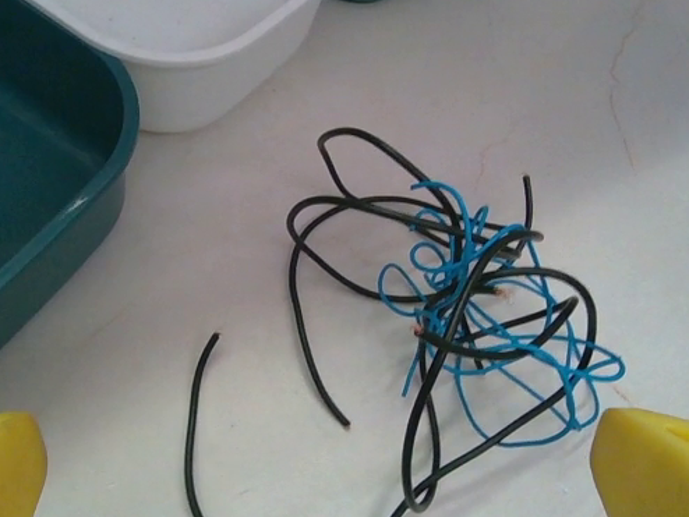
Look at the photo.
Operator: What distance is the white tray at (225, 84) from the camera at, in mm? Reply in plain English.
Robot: From the lens, the white tray at (225, 84) is about 243 millimetres away.
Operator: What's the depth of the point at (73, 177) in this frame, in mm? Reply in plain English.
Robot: From where the picture was taken, the point at (73, 177) is about 244 millimetres away.
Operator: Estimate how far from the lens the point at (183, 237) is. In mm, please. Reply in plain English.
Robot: The camera sees the point at (183, 237) at a depth of 251 millimetres.
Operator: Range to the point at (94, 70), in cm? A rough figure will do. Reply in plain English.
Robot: From the viewpoint of this photo, the point at (94, 70) is 21 centimetres away.
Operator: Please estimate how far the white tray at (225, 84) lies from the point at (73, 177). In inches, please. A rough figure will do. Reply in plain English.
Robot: The point at (73, 177) lies at a distance from the white tray at (225, 84) of about 3 inches.
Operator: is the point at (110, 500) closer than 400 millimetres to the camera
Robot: yes
